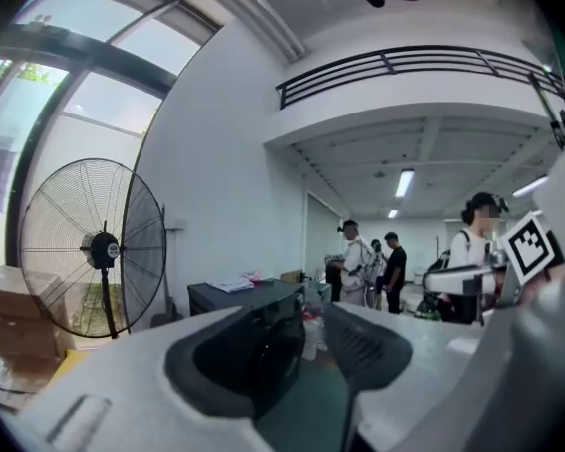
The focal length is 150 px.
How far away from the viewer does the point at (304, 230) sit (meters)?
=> 2.56 metres
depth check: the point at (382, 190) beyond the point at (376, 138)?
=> yes
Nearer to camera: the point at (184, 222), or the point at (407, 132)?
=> the point at (184, 222)
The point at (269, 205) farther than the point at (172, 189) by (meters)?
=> 0.91 metres
